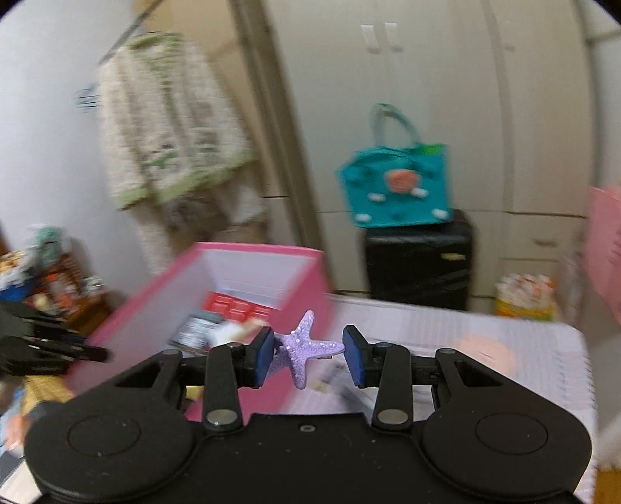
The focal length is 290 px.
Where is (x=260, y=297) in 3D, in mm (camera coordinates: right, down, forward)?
(-68, 42, 429)

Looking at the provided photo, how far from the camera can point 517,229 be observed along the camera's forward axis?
0.82 meters

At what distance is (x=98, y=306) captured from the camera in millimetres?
969

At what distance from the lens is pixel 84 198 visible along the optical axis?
1.14 meters

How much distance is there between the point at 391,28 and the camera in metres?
0.62

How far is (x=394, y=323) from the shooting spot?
1.192 ft

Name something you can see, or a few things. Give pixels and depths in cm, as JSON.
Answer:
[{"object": "pink box", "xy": [163, 306], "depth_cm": 38.2}, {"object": "purple starfish", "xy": [305, 349], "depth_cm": 14.1}]

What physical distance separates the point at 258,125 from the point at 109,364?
1084 millimetres

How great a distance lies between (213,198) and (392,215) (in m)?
0.93

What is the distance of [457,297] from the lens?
826 millimetres

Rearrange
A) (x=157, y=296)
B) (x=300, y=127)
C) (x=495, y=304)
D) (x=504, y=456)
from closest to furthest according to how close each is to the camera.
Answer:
(x=504, y=456)
(x=157, y=296)
(x=300, y=127)
(x=495, y=304)

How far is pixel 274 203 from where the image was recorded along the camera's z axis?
1.32 m

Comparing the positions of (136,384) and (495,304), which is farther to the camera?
(495,304)

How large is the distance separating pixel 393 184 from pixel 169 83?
868 millimetres

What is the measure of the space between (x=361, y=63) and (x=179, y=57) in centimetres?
68.4

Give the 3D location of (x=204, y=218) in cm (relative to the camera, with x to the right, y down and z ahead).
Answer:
(-56.0, -28.1, 151.4)

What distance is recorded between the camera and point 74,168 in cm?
105.0

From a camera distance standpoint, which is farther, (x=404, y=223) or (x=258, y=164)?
(x=258, y=164)
